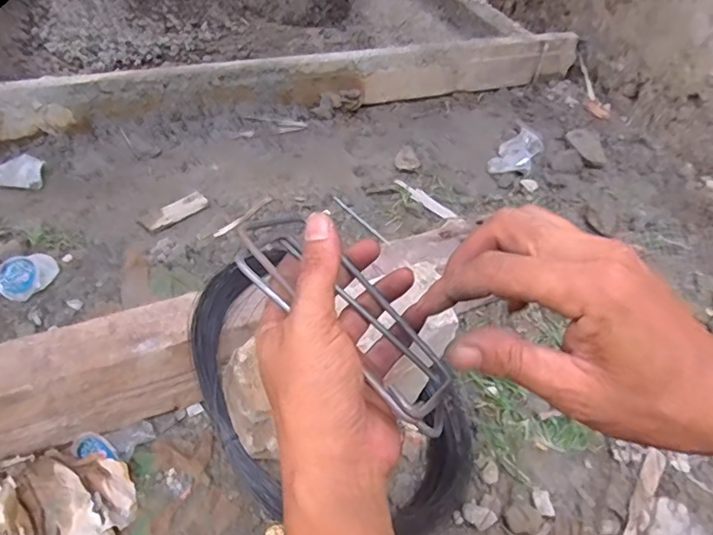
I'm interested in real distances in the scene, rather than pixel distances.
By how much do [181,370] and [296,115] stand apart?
85.6cm

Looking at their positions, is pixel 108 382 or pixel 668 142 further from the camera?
pixel 668 142

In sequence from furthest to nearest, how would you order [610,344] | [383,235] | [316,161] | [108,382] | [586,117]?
1. [586,117]
2. [316,161]
3. [383,235]
4. [108,382]
5. [610,344]

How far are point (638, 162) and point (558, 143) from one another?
0.212 metres

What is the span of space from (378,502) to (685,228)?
123.9 centimetres

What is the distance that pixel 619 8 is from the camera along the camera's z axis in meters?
1.513

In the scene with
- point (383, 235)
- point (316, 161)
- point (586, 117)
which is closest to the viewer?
point (383, 235)

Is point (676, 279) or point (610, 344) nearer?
point (610, 344)

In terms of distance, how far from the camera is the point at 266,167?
1.216 m

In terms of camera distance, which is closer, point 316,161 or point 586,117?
point 316,161

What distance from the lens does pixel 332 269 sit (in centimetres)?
26.8

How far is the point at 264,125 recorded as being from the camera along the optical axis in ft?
4.347

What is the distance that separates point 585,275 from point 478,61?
1.426 m

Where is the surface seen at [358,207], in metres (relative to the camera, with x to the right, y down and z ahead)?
(0.003, -0.128, 1.143)

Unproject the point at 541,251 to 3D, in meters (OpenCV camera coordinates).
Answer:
(0.088, -0.008, 0.261)

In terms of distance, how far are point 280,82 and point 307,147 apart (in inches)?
7.34

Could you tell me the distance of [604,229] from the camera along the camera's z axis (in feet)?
3.868

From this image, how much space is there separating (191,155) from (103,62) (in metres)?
0.820

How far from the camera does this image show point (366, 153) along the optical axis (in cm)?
130.4

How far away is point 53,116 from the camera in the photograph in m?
1.161

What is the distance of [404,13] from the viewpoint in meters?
2.181

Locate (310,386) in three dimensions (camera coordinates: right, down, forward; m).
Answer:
(-0.021, 0.055, 0.245)

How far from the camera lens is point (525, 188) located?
1.257 meters
